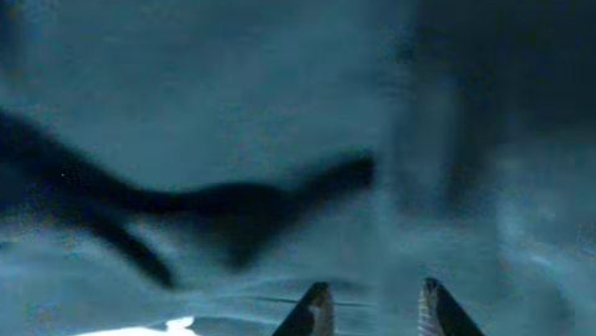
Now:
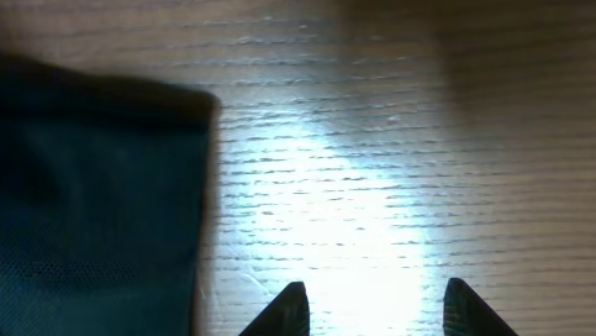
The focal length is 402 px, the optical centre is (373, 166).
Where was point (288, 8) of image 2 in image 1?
out of view
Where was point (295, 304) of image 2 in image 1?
on the gripper
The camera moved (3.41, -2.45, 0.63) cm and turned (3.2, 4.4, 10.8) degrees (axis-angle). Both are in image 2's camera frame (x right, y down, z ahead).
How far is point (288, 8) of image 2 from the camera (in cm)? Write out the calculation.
In image 1: out of view, so can't triangulate
Depth by eye ~ 10.8 cm
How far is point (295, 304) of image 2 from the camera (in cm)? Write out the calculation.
In image 1: it moves with the camera, so can't triangulate
Depth by eye ~ 8.0 cm
